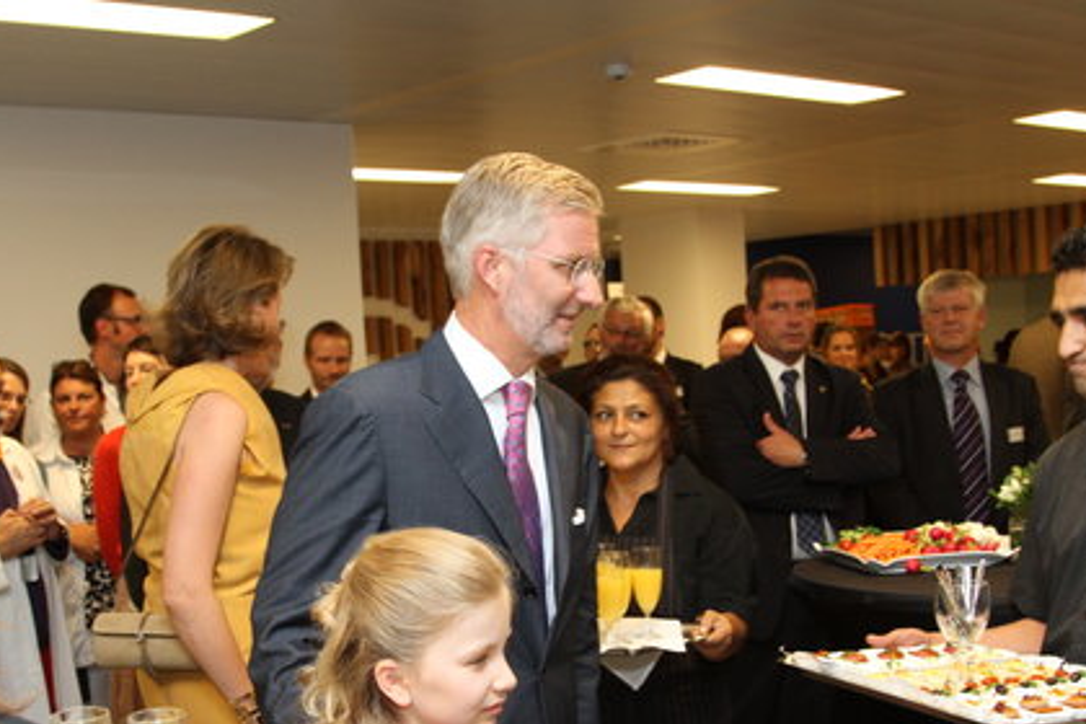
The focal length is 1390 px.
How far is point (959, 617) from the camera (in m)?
2.635
